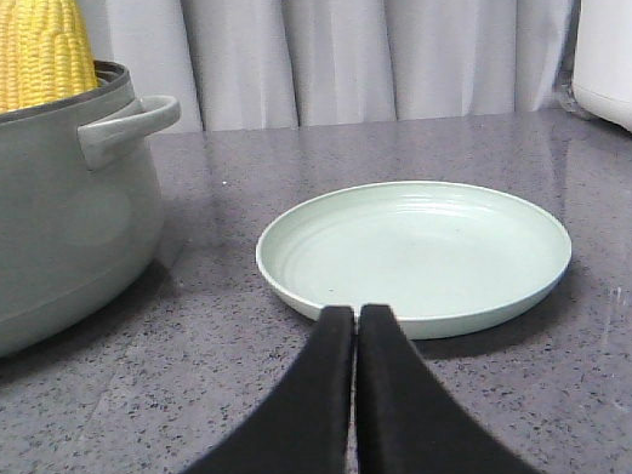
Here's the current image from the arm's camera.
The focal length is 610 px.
Panning which way, left or right, would bring the corn through the centre of the view before it exits? left
From the viewpoint of someone looking back toward the camera, is the corn on their left or right? right
For a person standing where the camera is and facing the same way, which hand, right or left, is farther from the green plate at (461, 257)? left
